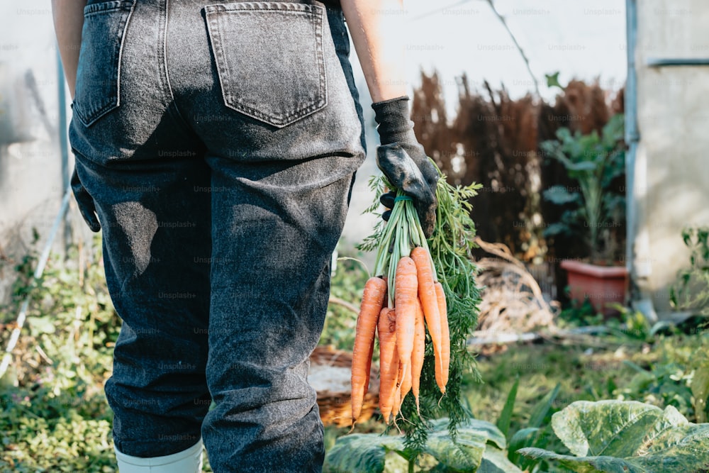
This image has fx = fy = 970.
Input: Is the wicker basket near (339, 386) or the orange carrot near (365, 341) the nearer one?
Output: orange carrot
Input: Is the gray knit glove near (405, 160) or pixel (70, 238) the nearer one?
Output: gray knit glove near (405, 160)
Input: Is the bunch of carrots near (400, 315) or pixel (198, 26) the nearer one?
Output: pixel (198, 26)
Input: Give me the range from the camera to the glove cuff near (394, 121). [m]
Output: 1.278
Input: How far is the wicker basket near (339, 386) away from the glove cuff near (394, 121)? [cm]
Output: 94.5
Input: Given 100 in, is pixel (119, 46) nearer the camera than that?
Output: Yes.
